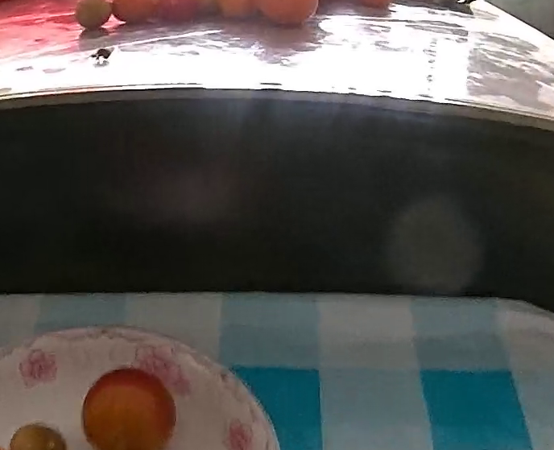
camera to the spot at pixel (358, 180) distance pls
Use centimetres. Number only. 31.3
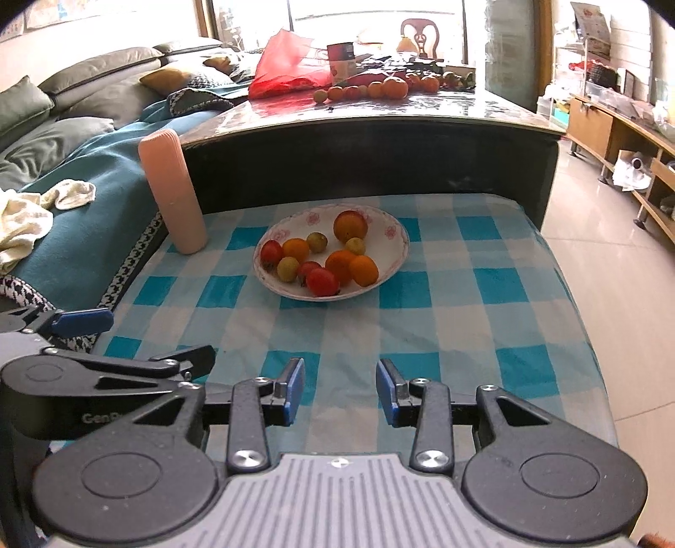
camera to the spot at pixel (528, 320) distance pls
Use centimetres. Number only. 28.3
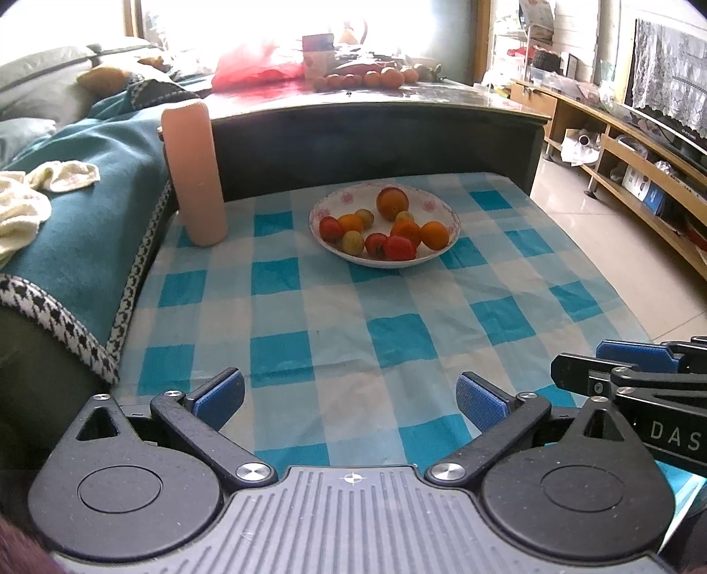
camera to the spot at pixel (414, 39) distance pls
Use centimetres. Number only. 210.9
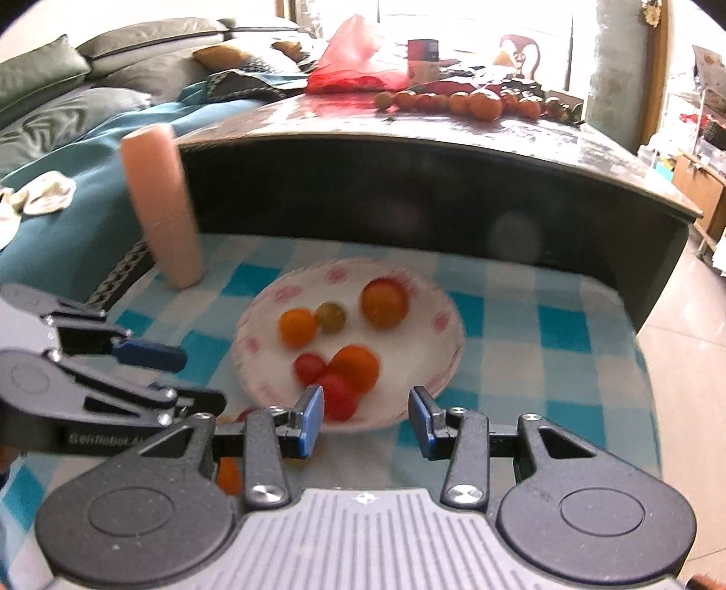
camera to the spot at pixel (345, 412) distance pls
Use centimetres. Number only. 21.3
